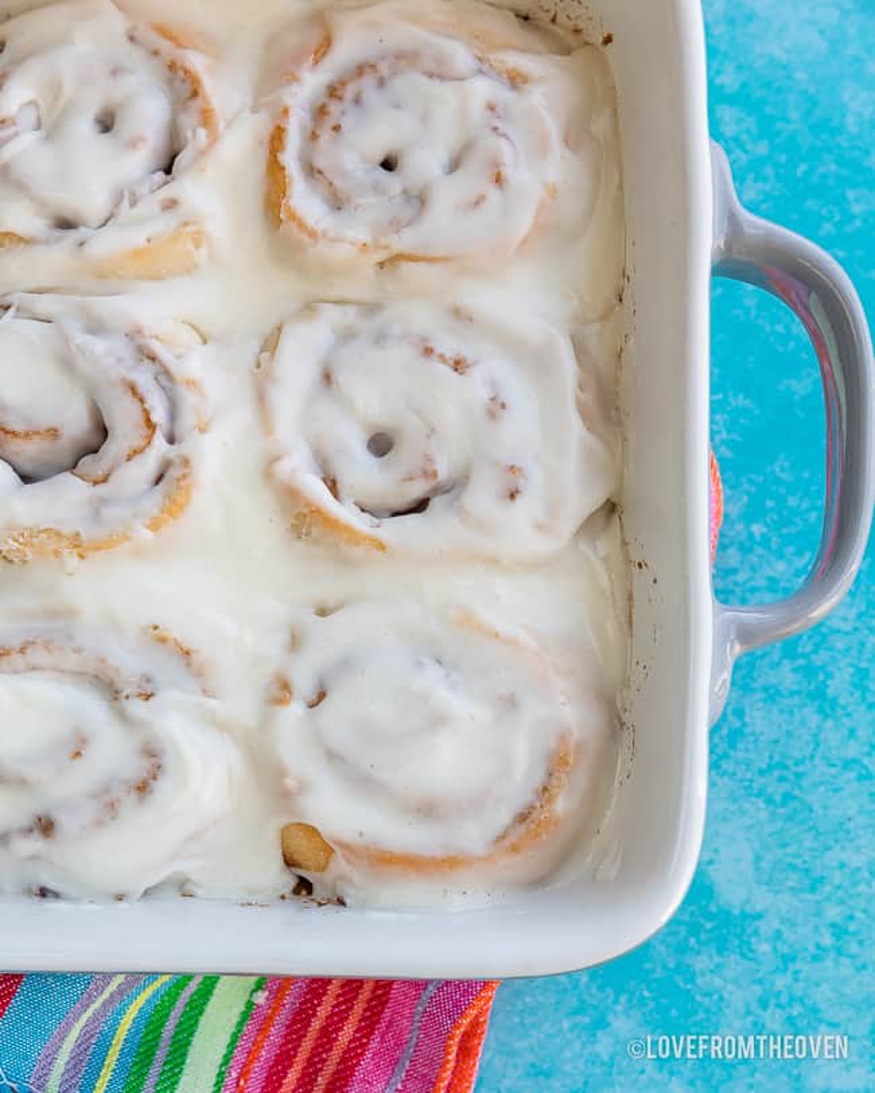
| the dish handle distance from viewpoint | 52.1 cm |
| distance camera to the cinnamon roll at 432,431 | 52.6 cm |
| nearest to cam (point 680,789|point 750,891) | point 680,789 |
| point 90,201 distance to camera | 52.9 cm |
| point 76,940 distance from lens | 49.6 cm |
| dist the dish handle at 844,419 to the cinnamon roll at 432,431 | 10.0 cm |
